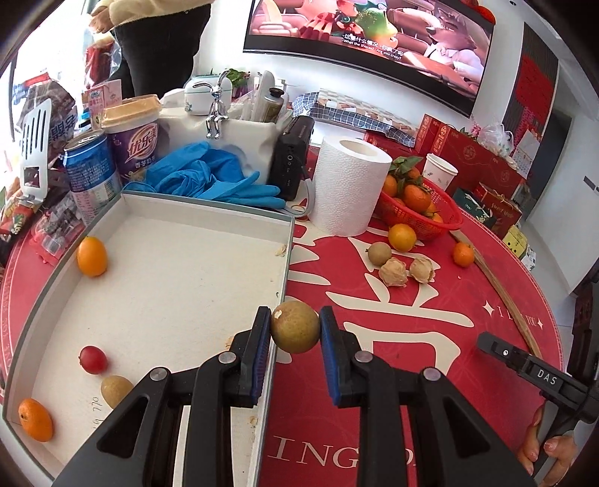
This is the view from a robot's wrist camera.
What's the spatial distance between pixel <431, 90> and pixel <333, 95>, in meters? Somewhere around 0.784 meters.
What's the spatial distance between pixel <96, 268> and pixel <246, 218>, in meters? Somewhere around 0.160 meters.
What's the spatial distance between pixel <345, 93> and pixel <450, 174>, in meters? Somewhere around 1.554 meters.
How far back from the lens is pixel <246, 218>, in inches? It's roughly 8.8 inches from the lens.
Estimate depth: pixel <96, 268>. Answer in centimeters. About 15.5 centimeters from the camera.
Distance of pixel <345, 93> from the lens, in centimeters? Depth: 143.1 centimeters.
